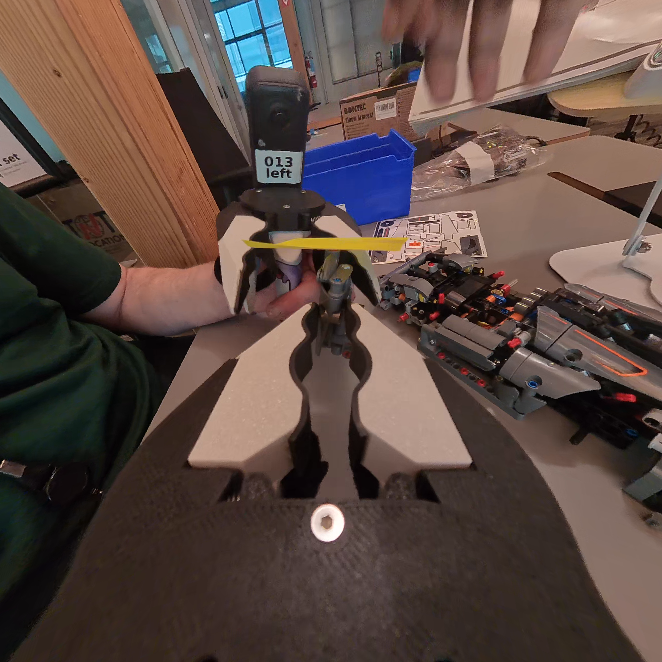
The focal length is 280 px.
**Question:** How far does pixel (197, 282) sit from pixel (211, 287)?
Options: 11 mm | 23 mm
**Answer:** 23 mm

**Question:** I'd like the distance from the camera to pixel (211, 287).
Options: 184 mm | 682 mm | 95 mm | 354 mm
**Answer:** 354 mm

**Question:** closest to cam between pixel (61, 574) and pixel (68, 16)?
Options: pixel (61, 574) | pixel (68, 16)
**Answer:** pixel (61, 574)

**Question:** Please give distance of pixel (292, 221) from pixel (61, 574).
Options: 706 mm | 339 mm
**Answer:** 339 mm

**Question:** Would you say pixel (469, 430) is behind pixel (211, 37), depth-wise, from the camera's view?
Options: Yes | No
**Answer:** No

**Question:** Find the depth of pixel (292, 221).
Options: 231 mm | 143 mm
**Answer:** 231 mm

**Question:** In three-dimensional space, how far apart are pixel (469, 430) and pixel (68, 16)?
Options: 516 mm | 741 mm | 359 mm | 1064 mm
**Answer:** 741 mm

